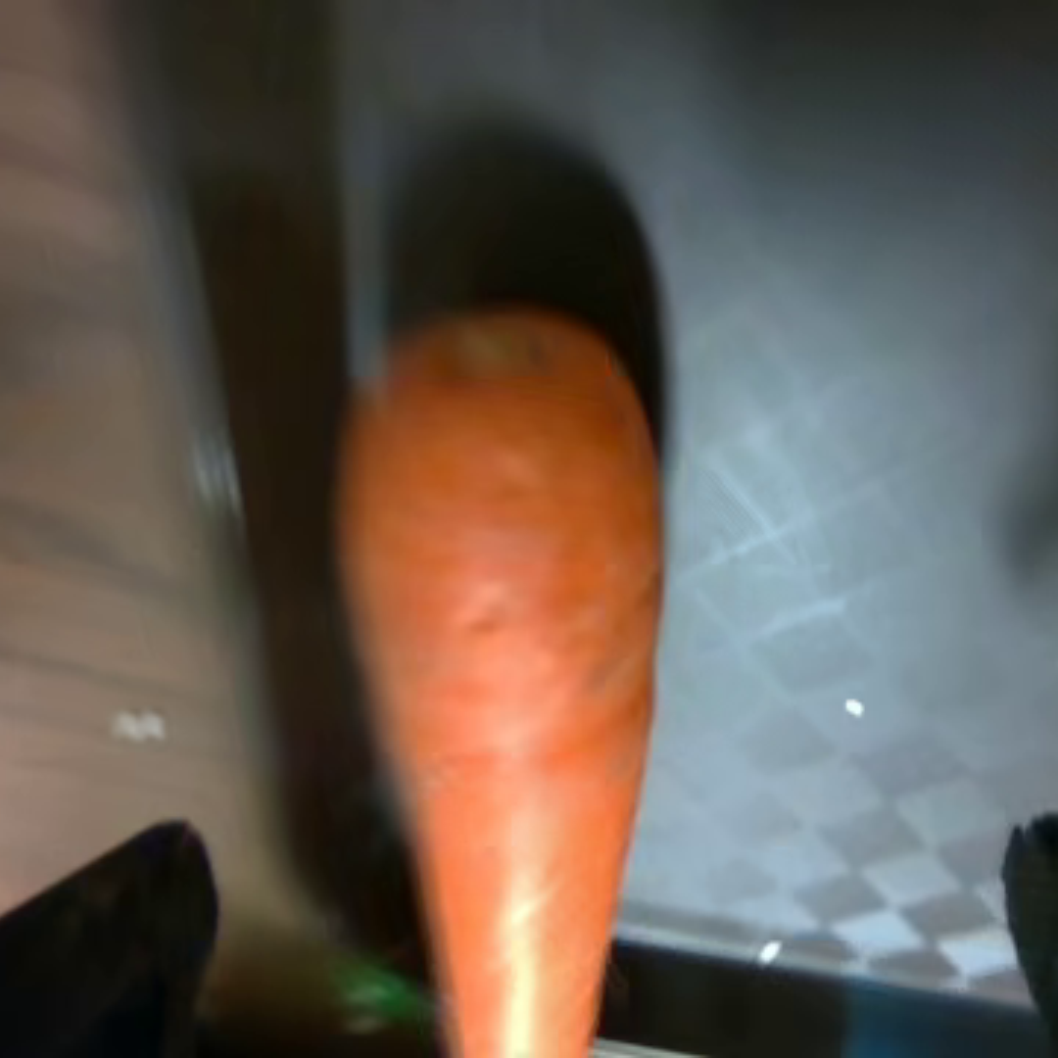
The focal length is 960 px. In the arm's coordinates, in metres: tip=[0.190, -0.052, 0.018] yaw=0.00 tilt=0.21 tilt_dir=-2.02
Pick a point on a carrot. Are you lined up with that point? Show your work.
Carrot: at (498, 504)
Spot straight below the gripper: (608, 825)
Gap right in the image: about -0.009 m
Gap up in the image: about 0.039 m
Image right, in the arm's axes = (cos(yaw), sin(yaw)) = (cos(0.00), sin(0.00)) = (1.000, 0.000)
Image up, in the arm's axes = (-sin(yaw), cos(yaw)) = (0.000, 1.000)
Move = gap right * image right + gap up * image up = -0.009 * (1.000, 0.000) + 0.039 * (0.000, 1.000) = (-0.009, 0.039) m
New position = tip + move = (0.190, -0.052) + (-0.009, 0.039) = (0.181, -0.013) m
Length of the move = sqrt((-0.009)^2 + 0.039^2) = 0.040 m
Lined up (within 0.02 m)? 0.040 >= 0.02, so no
